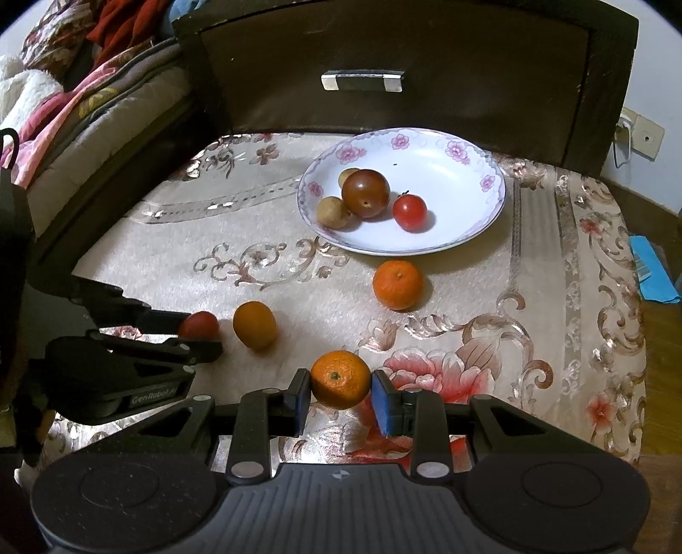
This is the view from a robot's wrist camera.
How much farther from the camera is point (452, 199) than the mandarin at (340, 378), in cm? Answer in a sentence. -> Point (452, 199) is farther by 13.3 centimeters.
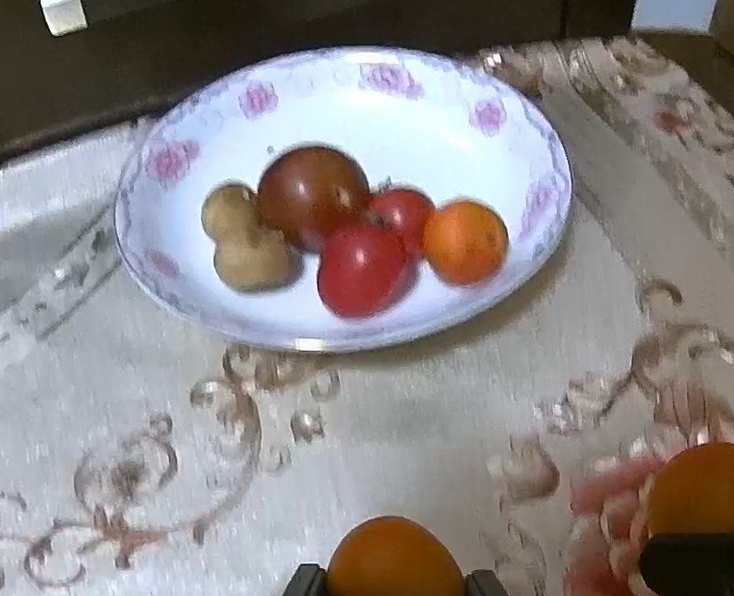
How much farther from the camera is point (314, 163) than the smooth round orange fruit at (396, 587), in cm? Answer in a sentence. -> Point (314, 163) is farther by 12.5 centimeters.
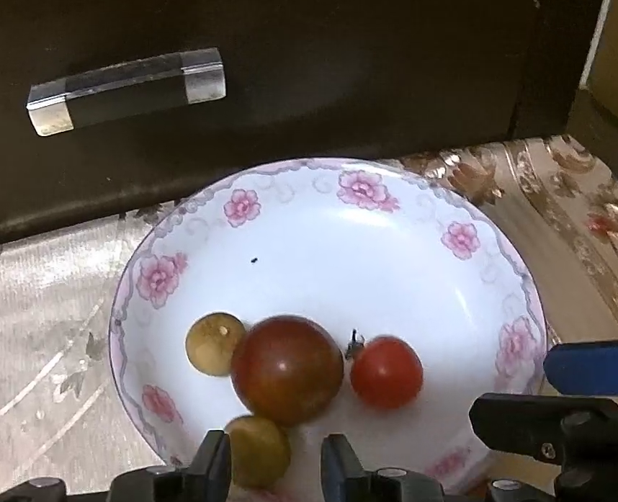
How much farther from the camera is the white floral plate at (417, 246) than the large dark red tomato at (287, 370), in cm? Answer in a sentence. -> The white floral plate at (417, 246) is farther by 7.8 centimeters.
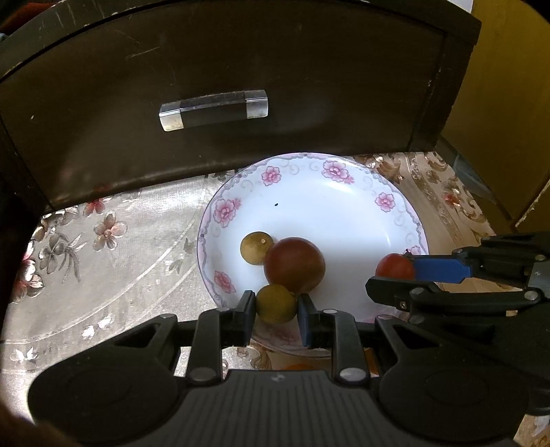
How much farther from the camera is point (325, 290) than the large dark red fruit at (295, 264), in cm? Answer in a sentence. -> Point (325, 290) is farther by 3.0 centimeters.
